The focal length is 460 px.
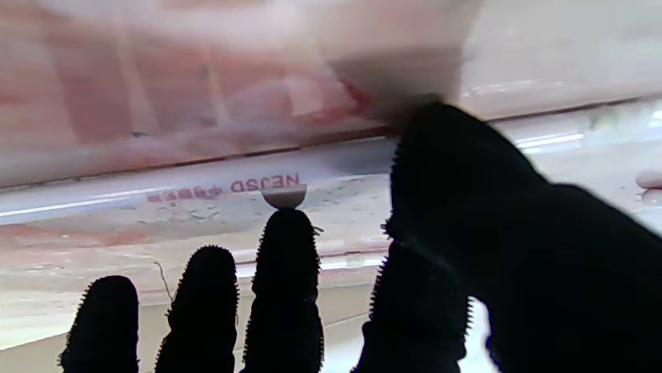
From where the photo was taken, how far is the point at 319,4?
2.32 inches

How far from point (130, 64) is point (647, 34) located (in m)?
0.08

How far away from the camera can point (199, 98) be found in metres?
0.08

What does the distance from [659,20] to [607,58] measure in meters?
0.01

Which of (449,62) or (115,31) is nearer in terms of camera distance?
(115,31)

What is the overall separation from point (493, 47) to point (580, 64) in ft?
0.07

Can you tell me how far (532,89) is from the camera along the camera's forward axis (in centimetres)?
9.5

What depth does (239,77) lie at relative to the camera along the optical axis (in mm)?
72

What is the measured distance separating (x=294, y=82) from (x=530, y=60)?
40 millimetres

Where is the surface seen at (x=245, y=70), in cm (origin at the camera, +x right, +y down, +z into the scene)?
(-1.3, -1.8, 7.1)

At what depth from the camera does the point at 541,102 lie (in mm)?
102

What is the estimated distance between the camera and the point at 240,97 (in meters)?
0.08

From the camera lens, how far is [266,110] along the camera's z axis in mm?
85

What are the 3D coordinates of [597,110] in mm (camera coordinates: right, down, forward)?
(58, -17, 112)

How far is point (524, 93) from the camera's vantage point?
9.6cm
